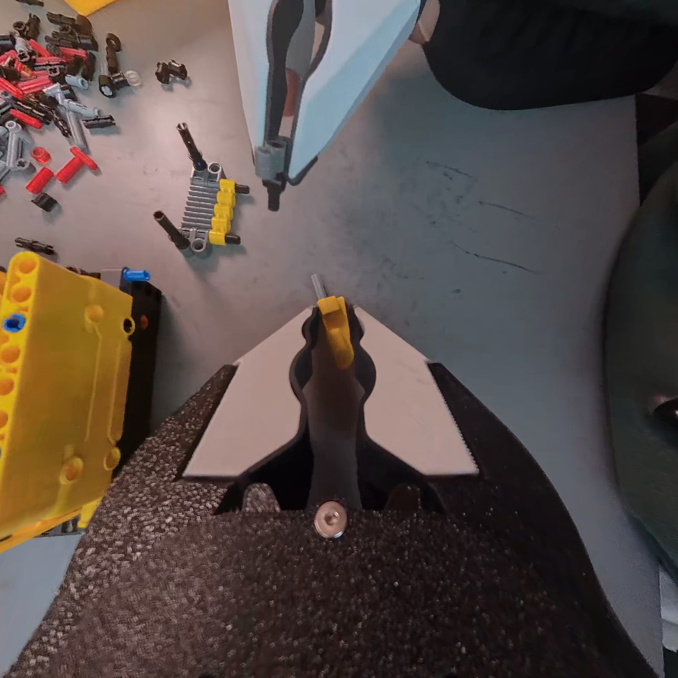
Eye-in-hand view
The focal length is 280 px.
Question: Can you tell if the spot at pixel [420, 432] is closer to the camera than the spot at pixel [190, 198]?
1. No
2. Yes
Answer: 2

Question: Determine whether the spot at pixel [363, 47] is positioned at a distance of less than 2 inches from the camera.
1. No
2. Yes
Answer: 1

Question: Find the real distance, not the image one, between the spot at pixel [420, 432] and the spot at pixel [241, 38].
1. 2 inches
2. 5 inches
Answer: 2

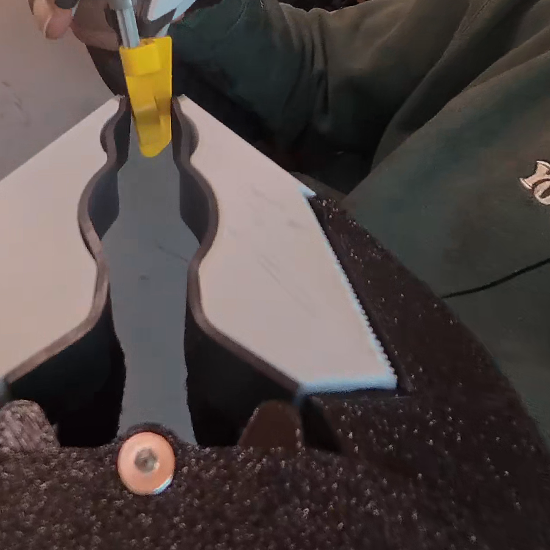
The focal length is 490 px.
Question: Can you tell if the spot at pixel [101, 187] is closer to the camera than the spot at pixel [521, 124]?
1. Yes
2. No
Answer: 1

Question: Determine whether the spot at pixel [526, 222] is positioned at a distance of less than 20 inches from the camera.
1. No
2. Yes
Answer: 2

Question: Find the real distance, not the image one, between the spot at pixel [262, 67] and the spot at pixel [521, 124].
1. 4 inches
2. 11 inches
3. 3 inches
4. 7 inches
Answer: 4

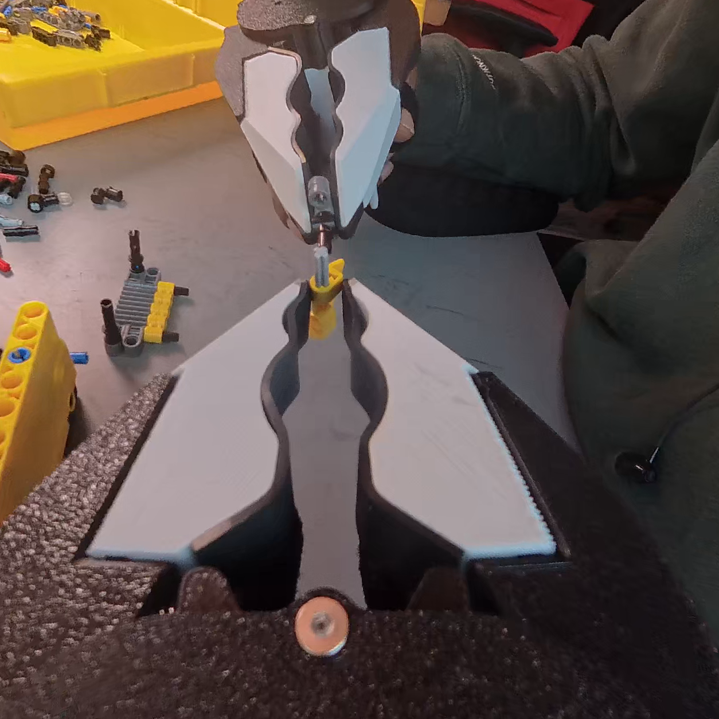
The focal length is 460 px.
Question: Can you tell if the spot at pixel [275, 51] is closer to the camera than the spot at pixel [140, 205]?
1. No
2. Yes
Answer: 2

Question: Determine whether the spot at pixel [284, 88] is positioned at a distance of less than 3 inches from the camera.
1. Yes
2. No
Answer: 2

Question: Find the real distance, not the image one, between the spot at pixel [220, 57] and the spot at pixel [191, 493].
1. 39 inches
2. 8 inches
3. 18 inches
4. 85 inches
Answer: 2

